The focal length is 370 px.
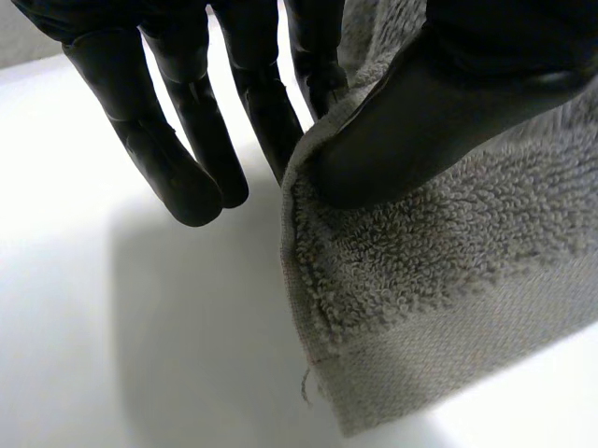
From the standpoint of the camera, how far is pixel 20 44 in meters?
0.54
